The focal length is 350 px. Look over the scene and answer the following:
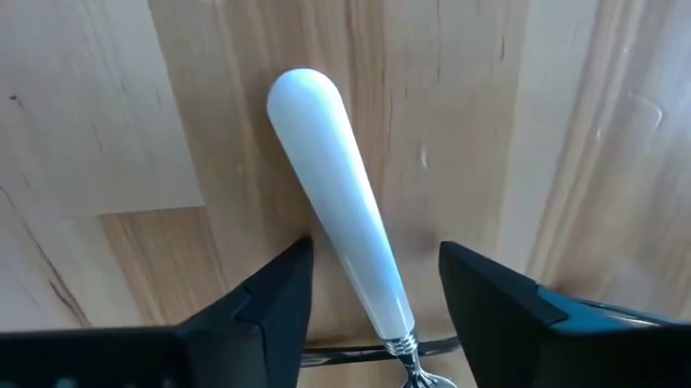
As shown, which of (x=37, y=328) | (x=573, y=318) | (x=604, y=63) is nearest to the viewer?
(x=573, y=318)

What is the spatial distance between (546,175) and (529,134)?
0.046 feet

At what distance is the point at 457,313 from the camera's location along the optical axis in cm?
9.2

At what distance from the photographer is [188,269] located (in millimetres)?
101

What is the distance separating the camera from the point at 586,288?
0.378ft

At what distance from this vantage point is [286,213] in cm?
9.6

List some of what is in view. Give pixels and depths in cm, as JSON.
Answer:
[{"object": "white-handled fork", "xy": [336, 205], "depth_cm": 8.7}]

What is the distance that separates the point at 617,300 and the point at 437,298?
6.3cm

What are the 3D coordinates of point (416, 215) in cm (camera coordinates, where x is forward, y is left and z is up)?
(9.8, -1.8, -0.6)

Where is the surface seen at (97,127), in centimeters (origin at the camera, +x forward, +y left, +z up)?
(8.2, 6.0, 1.6)

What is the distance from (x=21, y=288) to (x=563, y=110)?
0.513 feet

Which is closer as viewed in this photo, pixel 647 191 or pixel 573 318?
pixel 573 318

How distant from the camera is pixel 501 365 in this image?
2.84 inches

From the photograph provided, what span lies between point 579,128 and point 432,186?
0.041 m

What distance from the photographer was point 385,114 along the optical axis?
3.38 inches

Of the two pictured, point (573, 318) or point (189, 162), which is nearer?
point (573, 318)

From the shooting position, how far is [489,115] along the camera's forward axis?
88 mm

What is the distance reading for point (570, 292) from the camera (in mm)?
115
